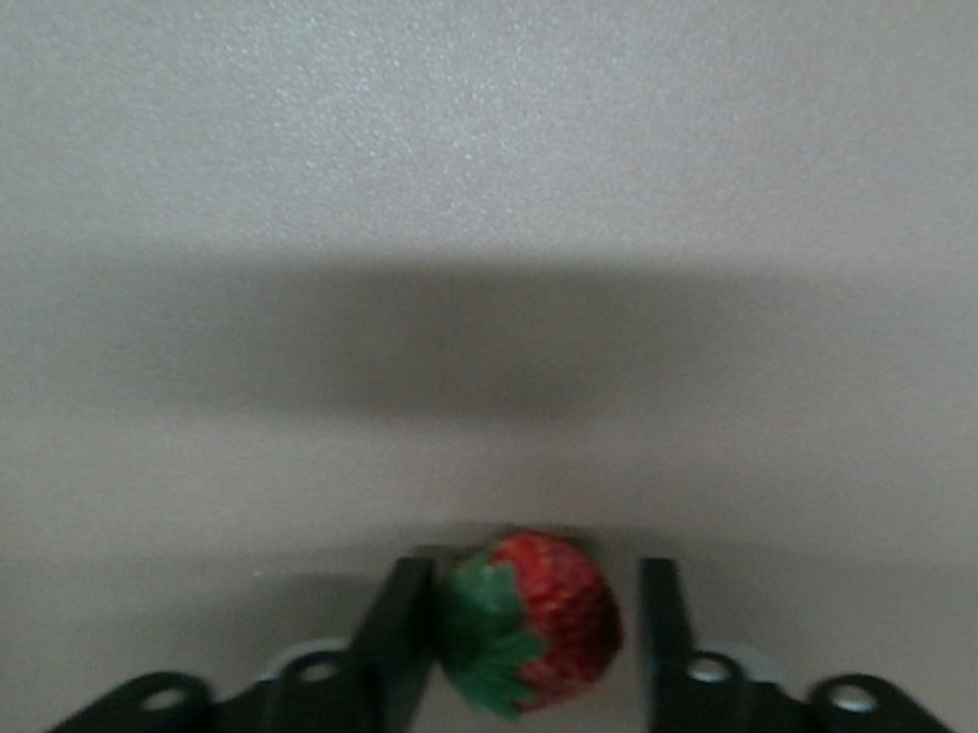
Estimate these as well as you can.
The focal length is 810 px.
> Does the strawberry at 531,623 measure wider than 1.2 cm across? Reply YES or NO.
YES.
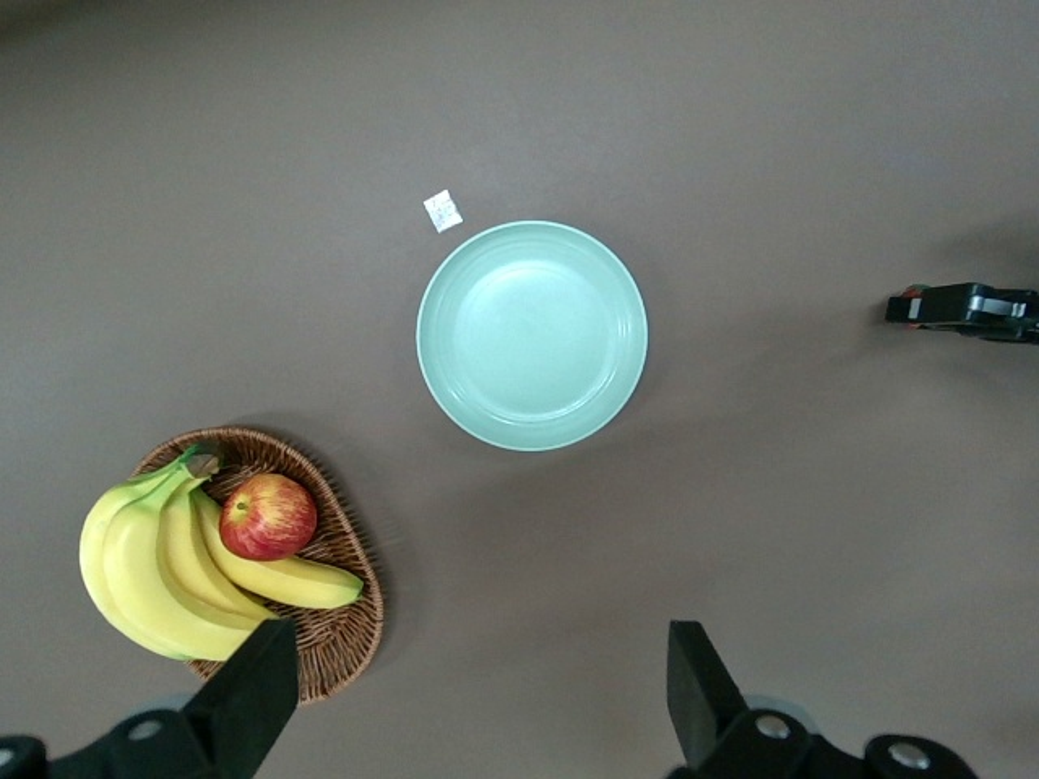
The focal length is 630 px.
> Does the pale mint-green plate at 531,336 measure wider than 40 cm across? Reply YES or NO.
NO.
